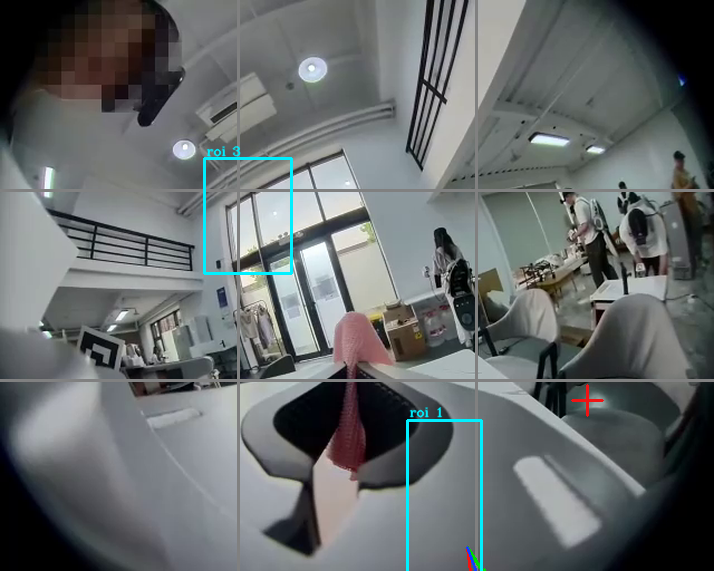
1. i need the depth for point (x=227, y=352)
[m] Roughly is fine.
3.1 m
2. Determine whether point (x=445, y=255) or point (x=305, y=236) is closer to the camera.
point (x=445, y=255)
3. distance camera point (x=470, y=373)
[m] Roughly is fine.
0.4 m
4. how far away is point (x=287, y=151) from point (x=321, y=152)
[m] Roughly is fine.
0.7 m
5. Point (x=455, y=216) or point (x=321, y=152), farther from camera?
point (x=321, y=152)
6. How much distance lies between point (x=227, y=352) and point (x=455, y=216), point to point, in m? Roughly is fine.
5.4 m
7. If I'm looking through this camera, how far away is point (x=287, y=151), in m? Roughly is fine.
3.0 m
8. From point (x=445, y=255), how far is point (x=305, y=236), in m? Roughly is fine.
2.6 m
